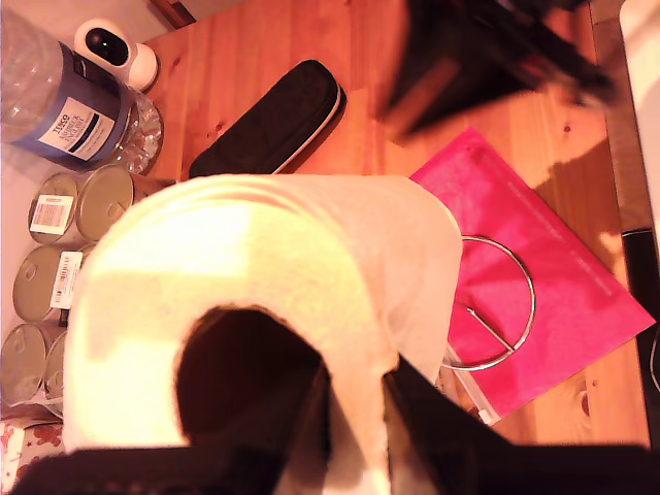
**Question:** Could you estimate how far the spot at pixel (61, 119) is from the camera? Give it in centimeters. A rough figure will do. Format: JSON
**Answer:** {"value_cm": 60}

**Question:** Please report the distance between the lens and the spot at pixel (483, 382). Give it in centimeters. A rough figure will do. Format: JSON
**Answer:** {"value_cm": 45}

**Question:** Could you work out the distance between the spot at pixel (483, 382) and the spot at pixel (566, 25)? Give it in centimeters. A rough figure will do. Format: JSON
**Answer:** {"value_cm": 38}

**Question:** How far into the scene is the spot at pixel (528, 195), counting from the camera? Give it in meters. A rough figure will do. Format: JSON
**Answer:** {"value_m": 0.47}

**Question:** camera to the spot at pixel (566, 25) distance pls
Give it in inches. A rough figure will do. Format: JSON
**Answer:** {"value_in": 19}

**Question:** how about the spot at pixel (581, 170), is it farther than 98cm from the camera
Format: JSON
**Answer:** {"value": false}

